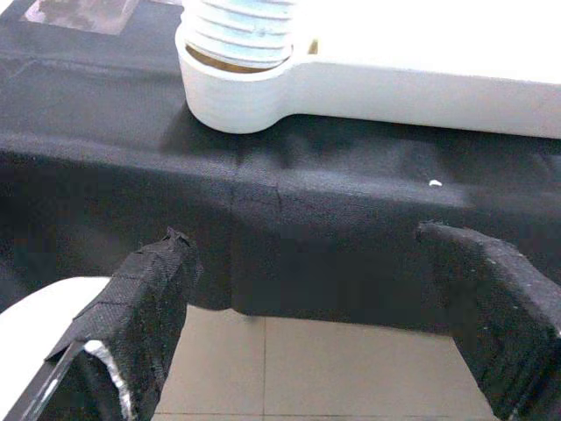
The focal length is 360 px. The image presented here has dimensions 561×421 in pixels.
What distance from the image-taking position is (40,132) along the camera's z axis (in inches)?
9.61

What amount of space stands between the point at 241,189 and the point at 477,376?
0.190 m

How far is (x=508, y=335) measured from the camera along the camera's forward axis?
0.068m

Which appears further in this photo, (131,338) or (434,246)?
(434,246)

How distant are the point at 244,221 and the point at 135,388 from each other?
0.630 feet

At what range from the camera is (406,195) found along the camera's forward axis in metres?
0.252

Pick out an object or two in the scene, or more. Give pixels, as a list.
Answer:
- socket [237, 97]

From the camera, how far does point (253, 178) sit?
24.8 centimetres

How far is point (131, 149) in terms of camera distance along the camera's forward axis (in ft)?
0.806

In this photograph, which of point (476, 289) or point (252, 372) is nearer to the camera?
point (476, 289)

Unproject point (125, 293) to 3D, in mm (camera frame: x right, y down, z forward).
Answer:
(-30, 15, 68)

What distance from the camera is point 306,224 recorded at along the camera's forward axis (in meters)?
0.262

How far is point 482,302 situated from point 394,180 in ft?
0.619

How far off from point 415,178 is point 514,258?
0.194 meters

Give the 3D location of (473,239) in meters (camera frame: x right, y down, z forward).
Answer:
(0.044, 0.006, 0.083)

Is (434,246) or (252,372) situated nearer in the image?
(434,246)

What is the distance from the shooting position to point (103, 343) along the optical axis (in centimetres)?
6.0

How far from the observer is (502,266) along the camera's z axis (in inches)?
2.88
